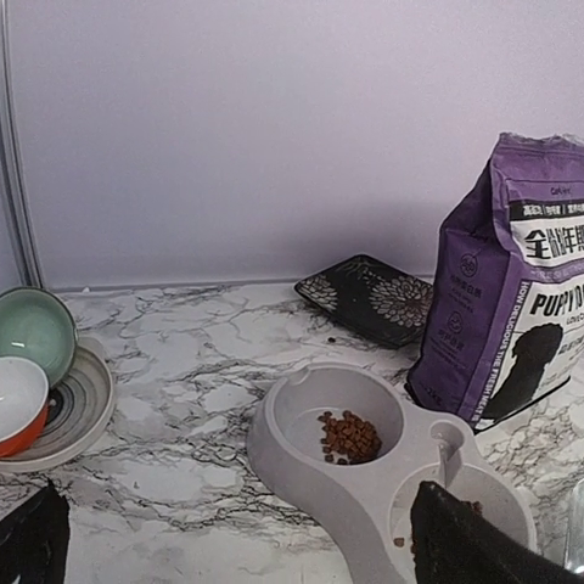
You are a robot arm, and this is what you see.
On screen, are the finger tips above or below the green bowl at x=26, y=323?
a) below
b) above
a
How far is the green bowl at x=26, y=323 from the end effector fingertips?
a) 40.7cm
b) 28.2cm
a
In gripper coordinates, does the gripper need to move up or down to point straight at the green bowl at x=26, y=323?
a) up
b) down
b
